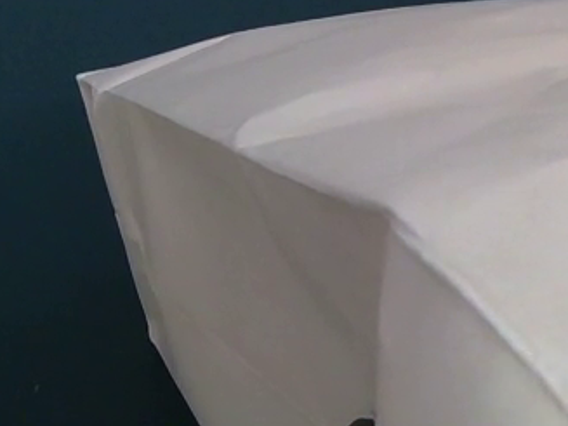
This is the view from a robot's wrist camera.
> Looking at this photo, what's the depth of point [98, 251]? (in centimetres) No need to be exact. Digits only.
31
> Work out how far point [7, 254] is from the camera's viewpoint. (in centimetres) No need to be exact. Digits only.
30
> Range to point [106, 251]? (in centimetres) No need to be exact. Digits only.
31
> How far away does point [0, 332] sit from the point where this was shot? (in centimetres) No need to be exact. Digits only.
29
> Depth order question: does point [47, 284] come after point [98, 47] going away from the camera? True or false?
False.
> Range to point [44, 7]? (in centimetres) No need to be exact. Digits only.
38
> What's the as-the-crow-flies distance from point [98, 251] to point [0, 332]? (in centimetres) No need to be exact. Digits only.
5
